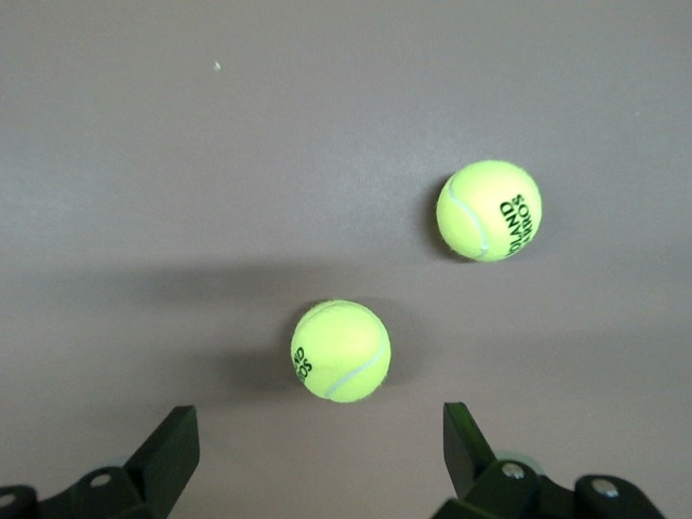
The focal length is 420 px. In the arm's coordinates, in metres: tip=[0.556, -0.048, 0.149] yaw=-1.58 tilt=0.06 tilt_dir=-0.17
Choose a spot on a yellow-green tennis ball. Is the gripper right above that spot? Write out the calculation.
Yellow-green tennis ball: at (340, 345)
Spot straight below the gripper: (328, 346)
Offset right in the picture: about 0.007 m
Offset up in the picture: about 0.000 m
Picture right, in the arm's axes = (cos(yaw), sin(yaw)) = (cos(-1.58), sin(-1.58)) = (-0.009, -1.000)
Picture up, in the arm's axes = (-sin(yaw), cos(yaw)) = (1.000, -0.009)
Move = offset right * picture right + offset up * picture up = 0.007 * (-0.009, -1.000) + 0.000 * (1.000, -0.009) = (0.000, -0.007) m
Goal = tip + move = (0.556, -0.048) + (0.000, -0.007) = (0.556, -0.055) m
Distance to move = sqrt(0.000^2 + (-0.007)^2) = 0.007 m
Lined up (within 0.02 m)? 0.007 < 0.02, so yes
